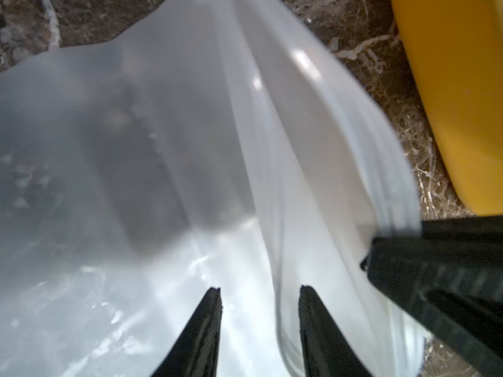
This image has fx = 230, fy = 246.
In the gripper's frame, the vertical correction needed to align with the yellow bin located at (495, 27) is 95mm up.
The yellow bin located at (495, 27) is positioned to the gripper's right.
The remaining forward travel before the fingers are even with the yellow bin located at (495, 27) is 71mm.
